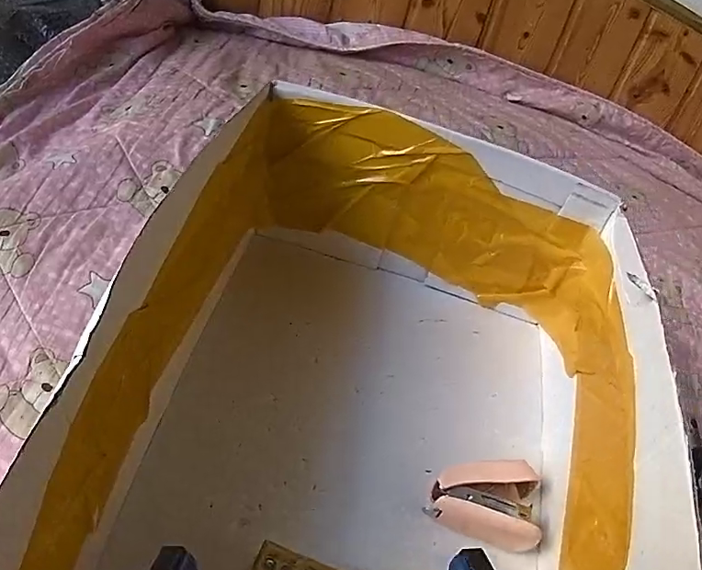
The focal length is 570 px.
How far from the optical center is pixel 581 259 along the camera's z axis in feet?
1.12

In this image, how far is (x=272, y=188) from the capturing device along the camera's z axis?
374 millimetres

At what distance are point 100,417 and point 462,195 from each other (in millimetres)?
247

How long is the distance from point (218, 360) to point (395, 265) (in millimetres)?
145

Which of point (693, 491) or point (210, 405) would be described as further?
point (210, 405)

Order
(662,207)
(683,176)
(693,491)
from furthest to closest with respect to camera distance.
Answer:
(683,176) > (662,207) > (693,491)

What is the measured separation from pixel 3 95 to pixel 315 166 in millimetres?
352

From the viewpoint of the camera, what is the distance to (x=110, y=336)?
0.636ft

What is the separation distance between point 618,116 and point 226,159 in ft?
1.90

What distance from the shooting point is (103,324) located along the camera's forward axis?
18.5 centimetres

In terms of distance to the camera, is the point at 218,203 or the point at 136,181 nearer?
the point at 218,203

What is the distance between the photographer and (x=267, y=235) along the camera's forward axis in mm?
397

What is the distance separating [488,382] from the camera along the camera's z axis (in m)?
0.35

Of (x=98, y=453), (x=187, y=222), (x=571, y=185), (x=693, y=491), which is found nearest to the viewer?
(x=693, y=491)

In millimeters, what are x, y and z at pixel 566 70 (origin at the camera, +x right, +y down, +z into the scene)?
(273, -288, 656)

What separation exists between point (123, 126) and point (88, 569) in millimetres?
345

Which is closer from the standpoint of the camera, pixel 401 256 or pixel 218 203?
pixel 218 203

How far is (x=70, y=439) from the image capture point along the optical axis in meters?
0.17

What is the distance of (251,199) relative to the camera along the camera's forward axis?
35.0 cm

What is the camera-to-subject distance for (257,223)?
38.0 cm

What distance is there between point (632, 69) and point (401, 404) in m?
0.58

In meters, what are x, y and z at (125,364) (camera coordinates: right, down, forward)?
(-0.090, 0.029, 0.212)

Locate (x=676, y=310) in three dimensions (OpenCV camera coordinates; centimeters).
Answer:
(30.5, 0.8, 46.8)
